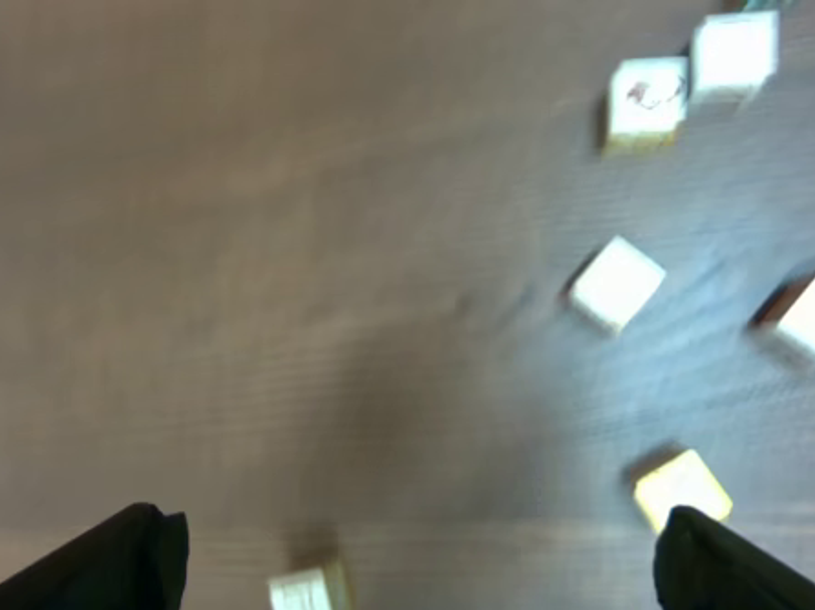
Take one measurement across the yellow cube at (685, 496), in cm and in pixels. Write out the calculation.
Real size ≈ 3.4 cm
Endpoints: (647, 520), (714, 479)
Apparent size = sqrt((714 - 647)^2 + (520 - 479)^2) = 79 px
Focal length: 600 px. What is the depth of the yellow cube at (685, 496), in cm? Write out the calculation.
Depth = focal length * real size / apparent size = 600 * 3.4 / 79 = 25.8 cm
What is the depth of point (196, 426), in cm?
34.9
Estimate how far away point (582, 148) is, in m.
0.310
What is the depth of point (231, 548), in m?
0.339
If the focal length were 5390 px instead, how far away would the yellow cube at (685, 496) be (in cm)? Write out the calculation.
Depth = focal length * real size / apparent size = 5390 * 3.4 / 79 = 232.0 cm
